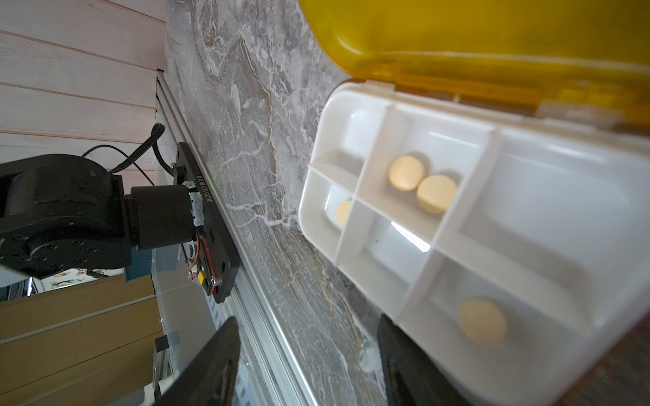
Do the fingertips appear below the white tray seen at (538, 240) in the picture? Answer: yes
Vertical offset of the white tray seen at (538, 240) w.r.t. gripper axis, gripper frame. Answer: up by 5.2cm
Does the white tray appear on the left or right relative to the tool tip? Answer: right
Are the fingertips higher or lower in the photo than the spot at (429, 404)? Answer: higher
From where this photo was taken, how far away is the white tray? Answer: 6.0cm
